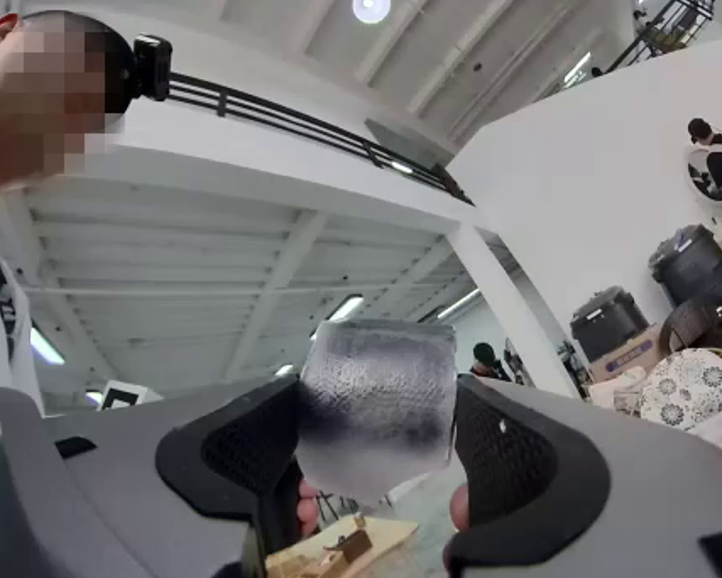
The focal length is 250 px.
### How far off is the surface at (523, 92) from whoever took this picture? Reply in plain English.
Measured from the camera, the surface at (523, 92) is 4.663 m away.

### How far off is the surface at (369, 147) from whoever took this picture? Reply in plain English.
Measured from the camera, the surface at (369, 147) is 2.409 m away.

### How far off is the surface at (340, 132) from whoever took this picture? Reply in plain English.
Measured from the camera, the surface at (340, 132) is 2.260 m away.

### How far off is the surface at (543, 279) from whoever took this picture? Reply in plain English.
Measured from the camera, the surface at (543, 279) is 2.443 m away.

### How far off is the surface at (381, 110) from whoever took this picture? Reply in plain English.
Measured from the camera, the surface at (381, 110) is 3.332 m away.

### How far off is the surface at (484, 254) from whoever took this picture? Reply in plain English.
Measured from the camera, the surface at (484, 254) is 2.177 m away.

